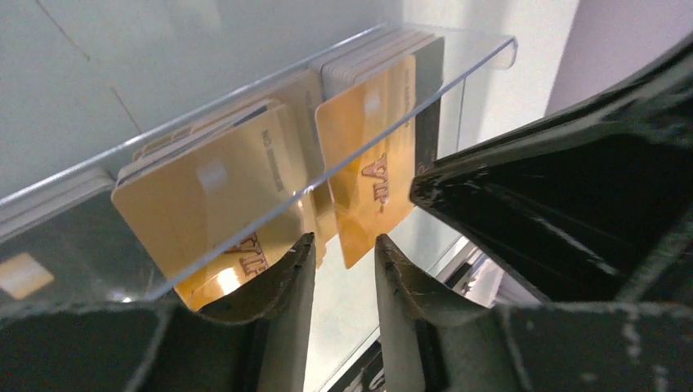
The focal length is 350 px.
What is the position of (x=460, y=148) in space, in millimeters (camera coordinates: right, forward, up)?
(94, 297, 41)

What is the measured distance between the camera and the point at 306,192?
13.9 centimetres

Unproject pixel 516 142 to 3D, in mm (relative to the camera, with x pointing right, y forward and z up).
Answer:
(56, 116, 18)

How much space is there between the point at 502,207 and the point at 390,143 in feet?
0.175

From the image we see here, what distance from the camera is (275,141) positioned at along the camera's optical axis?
12.0cm

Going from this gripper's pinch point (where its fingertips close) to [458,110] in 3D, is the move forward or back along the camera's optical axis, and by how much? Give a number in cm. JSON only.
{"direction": "forward", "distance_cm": 11.7}

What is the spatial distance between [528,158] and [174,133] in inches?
4.42

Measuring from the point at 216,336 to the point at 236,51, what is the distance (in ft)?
0.345

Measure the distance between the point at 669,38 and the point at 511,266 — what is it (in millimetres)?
416

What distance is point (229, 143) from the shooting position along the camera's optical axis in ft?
0.358

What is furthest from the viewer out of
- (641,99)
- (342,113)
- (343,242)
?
(343,242)

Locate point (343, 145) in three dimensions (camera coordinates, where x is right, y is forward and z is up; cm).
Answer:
(-0.2, 13.3, 1.9)

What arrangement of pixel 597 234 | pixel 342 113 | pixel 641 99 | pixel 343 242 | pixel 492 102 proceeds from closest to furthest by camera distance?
1. pixel 641 99
2. pixel 597 234
3. pixel 342 113
4. pixel 343 242
5. pixel 492 102

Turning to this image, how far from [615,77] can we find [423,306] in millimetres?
484

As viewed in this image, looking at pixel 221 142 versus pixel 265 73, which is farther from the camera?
pixel 265 73

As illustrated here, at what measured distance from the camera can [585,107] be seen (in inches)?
4.10

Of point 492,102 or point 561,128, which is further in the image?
point 492,102

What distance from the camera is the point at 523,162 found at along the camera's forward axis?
113 millimetres

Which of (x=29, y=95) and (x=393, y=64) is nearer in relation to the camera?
(x=29, y=95)

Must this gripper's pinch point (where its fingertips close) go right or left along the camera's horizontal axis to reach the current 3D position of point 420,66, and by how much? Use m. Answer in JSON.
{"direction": "right", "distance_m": 0.031}

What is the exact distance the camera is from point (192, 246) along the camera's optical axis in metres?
0.111

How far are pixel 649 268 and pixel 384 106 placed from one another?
9.8 cm

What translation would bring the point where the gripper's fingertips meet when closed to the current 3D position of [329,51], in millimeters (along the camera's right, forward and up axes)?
(-7, 1, 81)

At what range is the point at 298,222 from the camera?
0.145m

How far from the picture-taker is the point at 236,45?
0.395 ft

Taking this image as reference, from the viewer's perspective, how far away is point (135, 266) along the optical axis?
10.3 cm

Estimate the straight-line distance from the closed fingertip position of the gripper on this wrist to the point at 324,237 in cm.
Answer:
1.9
